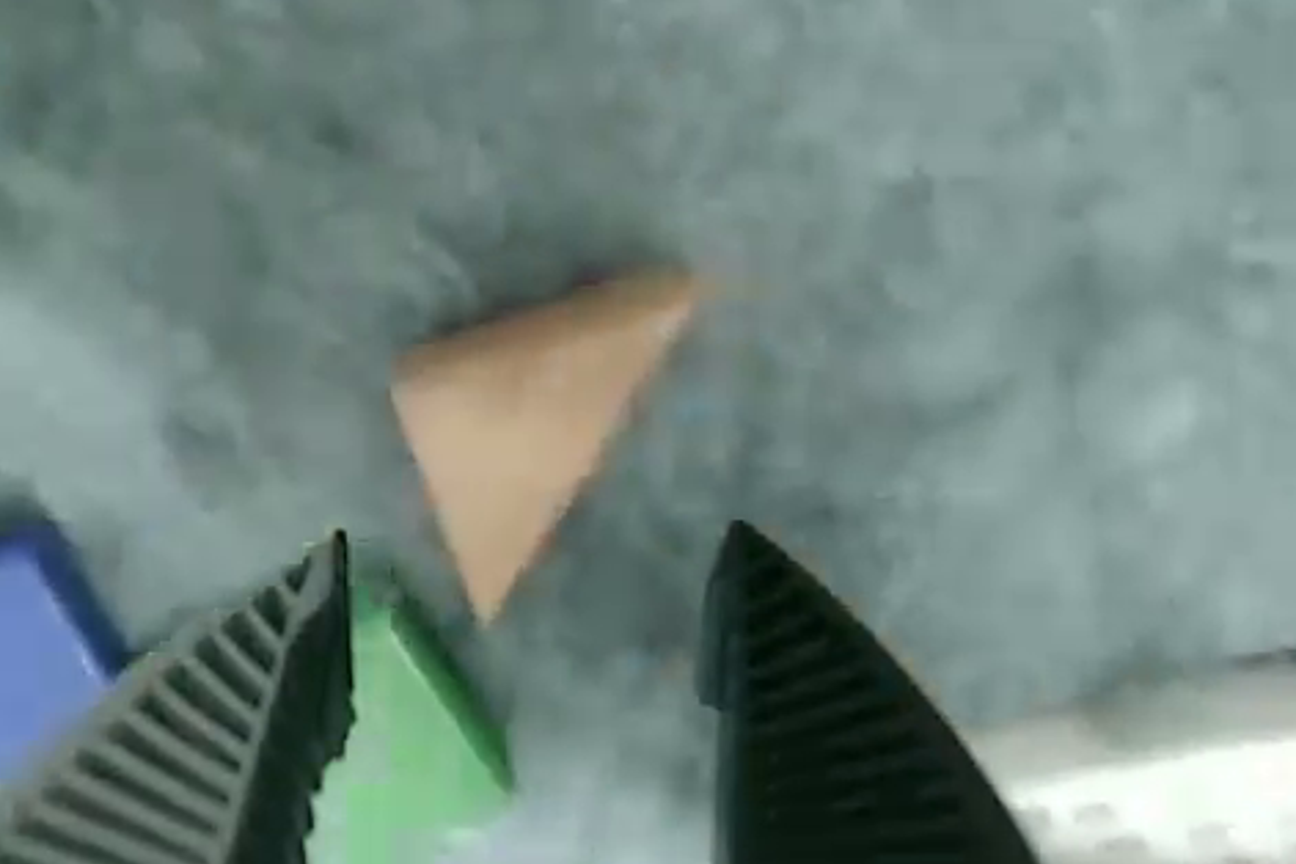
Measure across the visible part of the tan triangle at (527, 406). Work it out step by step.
Physical size ≈ 2.2 cm
Opposite edges: (431, 341), (602, 457)
Size in the image = √((602 − 431)² + (457 − 341)²) = 207 px
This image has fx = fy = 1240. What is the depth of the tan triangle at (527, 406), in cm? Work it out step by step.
Distance = focal length × physical size / size in the image = 1240 × 2.2 / 207 = 13.2 cm
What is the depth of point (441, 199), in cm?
12.8
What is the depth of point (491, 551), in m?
0.14
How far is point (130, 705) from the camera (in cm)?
10.0
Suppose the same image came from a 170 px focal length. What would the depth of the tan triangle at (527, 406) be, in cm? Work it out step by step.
Distance = focal length × physical size / size in the image = 170 × 2.2 / 207 = 1.8 cm
